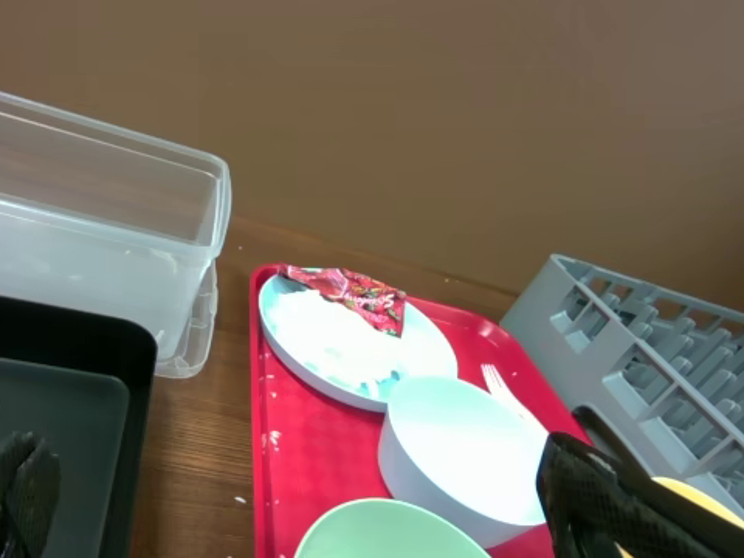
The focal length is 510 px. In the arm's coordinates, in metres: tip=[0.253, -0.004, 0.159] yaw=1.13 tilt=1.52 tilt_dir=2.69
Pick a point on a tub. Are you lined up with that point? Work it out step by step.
Tub: pixel (5, 202)
Going straight down, the gripper lands: below the image
Error right in the image ≈ -0.143 m
Error up in the image ≈ 0.189 m
Image right, in the arm's axes = (cos(yaw), sin(yaw)) = (cos(1.13), sin(1.13)) = (0.427, 0.904)
Image up, in the arm's axes = (-sin(yaw), cos(yaw)) = (-0.904, 0.427)
Move = error right × image right + error up × image up = -0.143 × (0.427, 0.904) + 0.189 × (-0.904, 0.427) = (-0.232, -0.049) m
New position = tip + move = (0.253, -0.004) + (-0.232, -0.049) = (0.021, -0.053) m
Length of the move = √((-0.232)² + (-0.049)²) = 0.237 m
Lined up (within 0.02 m)? 0.237 ≥ 0.02, so no
